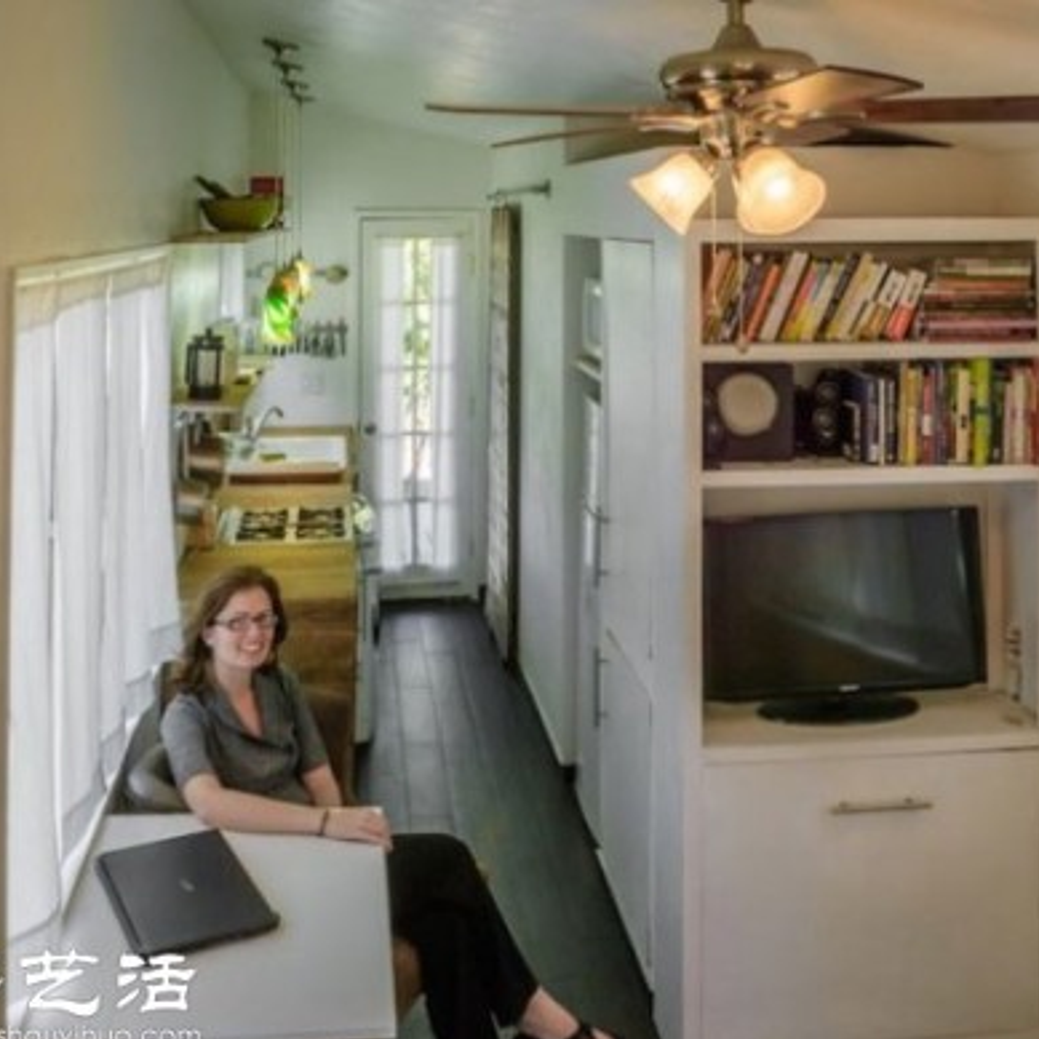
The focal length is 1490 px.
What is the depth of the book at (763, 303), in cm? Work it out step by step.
Endpoints: (777, 256), (746, 340)
Real size ≈ 21.5 cm
Apparent size = √((777 − 746)² + (340 − 256)²) = 90 px
Distance from the camera = focal length × real size ÷ apparent size = 1490 × 21.5 ÷ 90 = 355.9 cm
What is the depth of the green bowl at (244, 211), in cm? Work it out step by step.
Endpoints: (199, 210), (281, 210)
Real size ≈ 26.6 cm
Apparent size = 281 − 199 = 82 px
Distance from the camera = focal length × real size ÷ apparent size = 1490 × 26.6 ÷ 82 = 483.3 cm
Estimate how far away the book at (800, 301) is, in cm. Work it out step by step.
Endpoints: (824, 260), (792, 342)
Real size ≈ 21.3 cm
Apparent size = √((824 − 792)² + (342 − 260)²) = 88 px
Distance from the camera = focal length × real size ÷ apparent size = 1490 × 21.3 ÷ 88 = 360.6 cm
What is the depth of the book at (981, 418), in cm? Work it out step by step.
Endpoints: (981, 358), (981, 465)
Real size ≈ 26.4 cm
Apparent size = 465 − 358 = 107 px
Distance from the camera = focal length × real size ÷ apparent size = 1490 × 26.4 ÷ 107 = 367.6 cm
